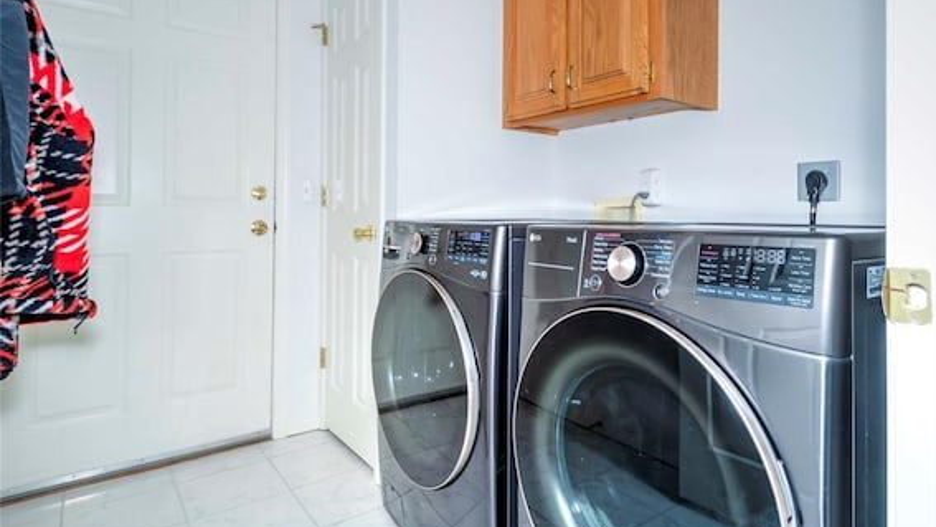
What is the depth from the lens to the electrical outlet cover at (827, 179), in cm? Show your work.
Edge pixels: (796, 180), (841, 180)
Actual span across the view: about 11.4 cm
Apparent span = 841 - 796 = 45 px
Focal length: about 540 px
Distance = focal length * actual span / apparent span = 540 * 11.4 / 45 = 136.8 cm
